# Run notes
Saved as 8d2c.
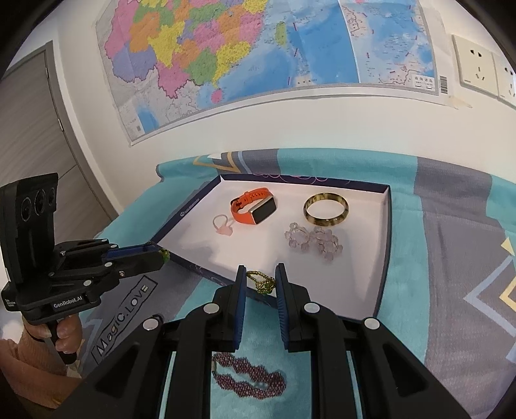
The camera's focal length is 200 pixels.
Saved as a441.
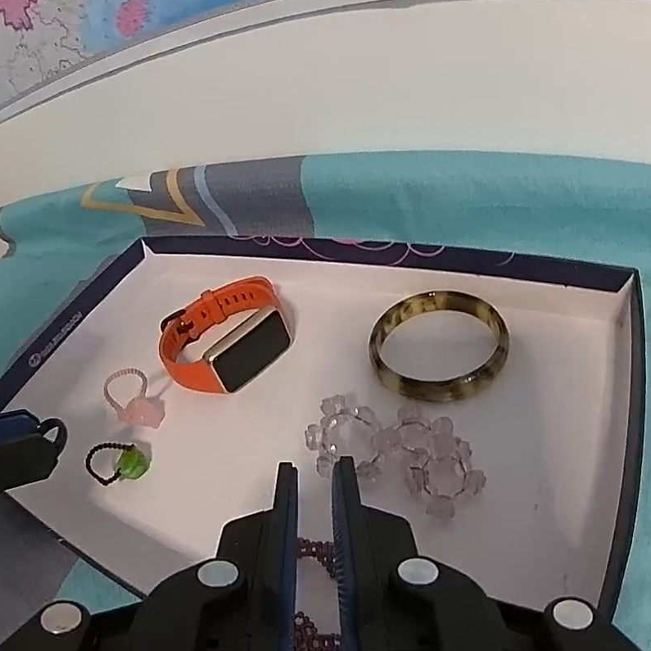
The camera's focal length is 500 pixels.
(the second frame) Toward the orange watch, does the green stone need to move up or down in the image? Up
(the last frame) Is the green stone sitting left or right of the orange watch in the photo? Left
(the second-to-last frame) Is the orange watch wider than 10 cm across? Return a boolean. False
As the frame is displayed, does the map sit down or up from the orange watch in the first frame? Up
